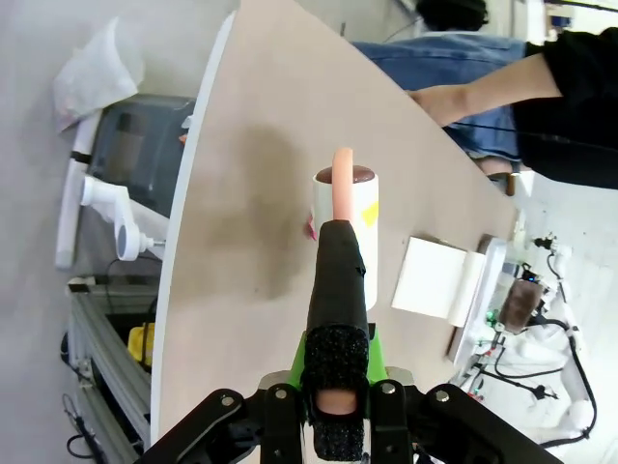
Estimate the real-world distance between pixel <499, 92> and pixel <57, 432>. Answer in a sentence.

A string stretched from pixel <499, 92> to pixel <57, 432> would measure 158.1 centimeters.

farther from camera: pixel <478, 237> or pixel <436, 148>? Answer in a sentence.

Depth comparison of pixel <478, 237> and pixel <436, 148>: the farther is pixel <478, 237>.

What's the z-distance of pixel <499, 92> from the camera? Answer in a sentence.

Seen from the camera, pixel <499, 92> lies at a depth of 53.7 centimeters.

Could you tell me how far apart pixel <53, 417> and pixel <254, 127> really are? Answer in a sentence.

Pixel <254, 127> lies at a distance from pixel <53, 417> of about 122.8 centimeters.

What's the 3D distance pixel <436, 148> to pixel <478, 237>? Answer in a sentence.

The distance of pixel <436, 148> from pixel <478, 237> is about 39.8 centimeters.

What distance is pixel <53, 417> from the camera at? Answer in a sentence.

The distance from the camera to pixel <53, 417> is 84.5 centimeters.

